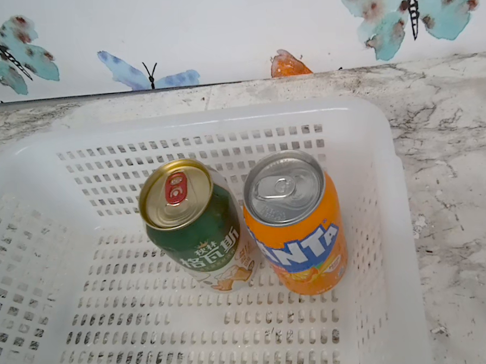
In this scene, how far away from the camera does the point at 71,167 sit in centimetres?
35.9

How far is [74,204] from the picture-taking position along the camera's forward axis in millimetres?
379

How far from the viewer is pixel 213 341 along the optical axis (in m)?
0.30

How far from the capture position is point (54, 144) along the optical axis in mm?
349

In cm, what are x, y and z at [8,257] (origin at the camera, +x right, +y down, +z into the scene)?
(-19.1, 6.0, 32.3)

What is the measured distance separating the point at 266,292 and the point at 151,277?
0.377 ft

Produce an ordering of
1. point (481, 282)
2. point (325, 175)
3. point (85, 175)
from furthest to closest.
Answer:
point (85, 175), point (481, 282), point (325, 175)

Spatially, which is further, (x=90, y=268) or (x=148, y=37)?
(x=148, y=37)

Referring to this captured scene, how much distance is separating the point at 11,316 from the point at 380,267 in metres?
0.29

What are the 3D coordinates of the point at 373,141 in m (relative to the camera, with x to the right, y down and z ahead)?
(0.093, -0.026, 0.250)

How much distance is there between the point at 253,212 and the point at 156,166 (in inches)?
5.91

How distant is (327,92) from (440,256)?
22.4 cm

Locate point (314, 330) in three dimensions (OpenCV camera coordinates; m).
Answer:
(0.059, 0.113, 0.283)

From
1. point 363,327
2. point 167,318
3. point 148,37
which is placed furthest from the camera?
point 148,37

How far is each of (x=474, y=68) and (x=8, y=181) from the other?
0.48 meters

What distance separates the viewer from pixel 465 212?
0.30 m

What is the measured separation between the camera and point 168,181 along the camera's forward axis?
0.26 metres

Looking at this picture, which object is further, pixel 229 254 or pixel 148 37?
pixel 148 37

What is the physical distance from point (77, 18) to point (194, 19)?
15.2 centimetres

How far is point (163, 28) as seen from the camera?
0.48 meters

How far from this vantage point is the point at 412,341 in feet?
0.56

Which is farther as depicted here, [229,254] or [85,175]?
[85,175]

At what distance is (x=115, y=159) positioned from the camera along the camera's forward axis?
0.35 metres
